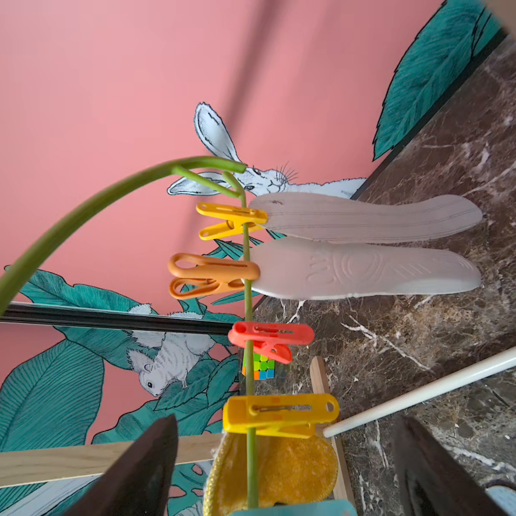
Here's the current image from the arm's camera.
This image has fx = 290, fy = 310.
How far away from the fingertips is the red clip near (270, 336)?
About 6.7 cm from the red clip near (270, 336).
